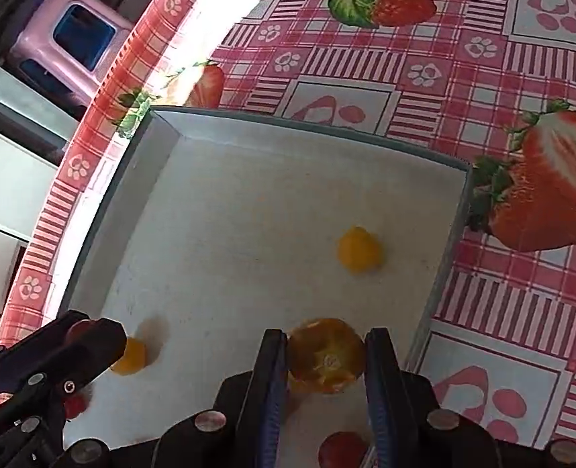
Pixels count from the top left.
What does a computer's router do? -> Directs data between networks
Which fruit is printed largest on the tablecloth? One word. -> Strawberry
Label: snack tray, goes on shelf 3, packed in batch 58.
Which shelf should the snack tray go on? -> The snack tray should go on shelf 3.
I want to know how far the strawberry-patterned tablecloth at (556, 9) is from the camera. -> Its depth is about 19.0 centimeters.
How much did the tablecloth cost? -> The photo can't tell me what the tablecloth cost.
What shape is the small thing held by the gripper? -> It is round, like a ball.
